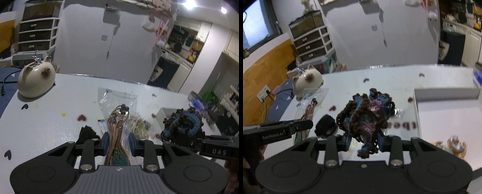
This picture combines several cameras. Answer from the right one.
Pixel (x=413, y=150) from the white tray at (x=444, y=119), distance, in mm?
292mm

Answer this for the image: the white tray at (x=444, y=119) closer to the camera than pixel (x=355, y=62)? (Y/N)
Y

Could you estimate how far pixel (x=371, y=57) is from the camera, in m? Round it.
1.13m

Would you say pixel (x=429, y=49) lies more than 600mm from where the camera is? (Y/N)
Y

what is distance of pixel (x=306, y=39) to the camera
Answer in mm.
821mm

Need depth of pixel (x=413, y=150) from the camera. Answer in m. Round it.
0.07m

